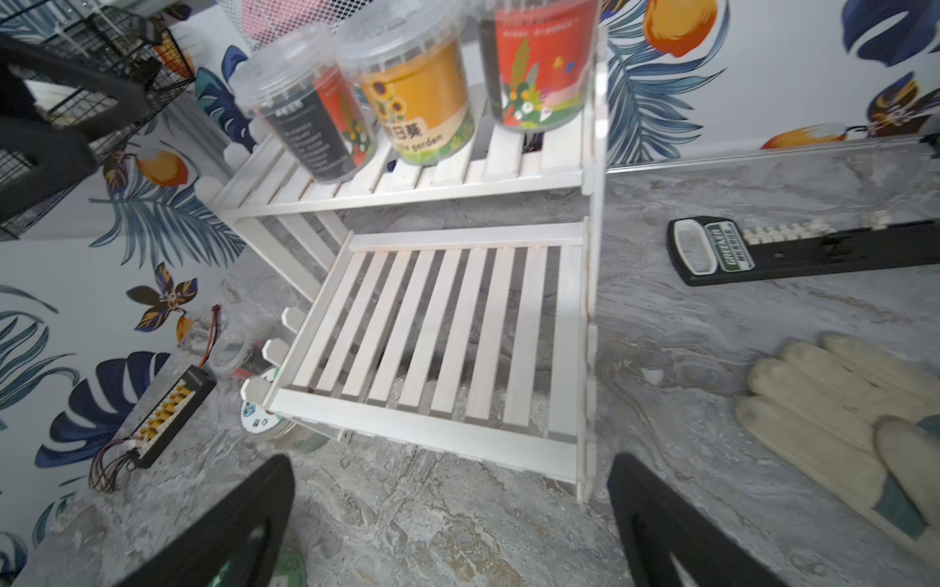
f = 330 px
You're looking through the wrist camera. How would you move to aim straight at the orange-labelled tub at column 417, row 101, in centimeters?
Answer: Left by 2.2 cm, then up by 9.2 cm.
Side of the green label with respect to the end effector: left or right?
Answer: Right.
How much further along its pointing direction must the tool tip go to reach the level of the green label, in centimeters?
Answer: 31.2 cm.
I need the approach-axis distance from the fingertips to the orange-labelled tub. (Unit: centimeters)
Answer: 13.5 cm.
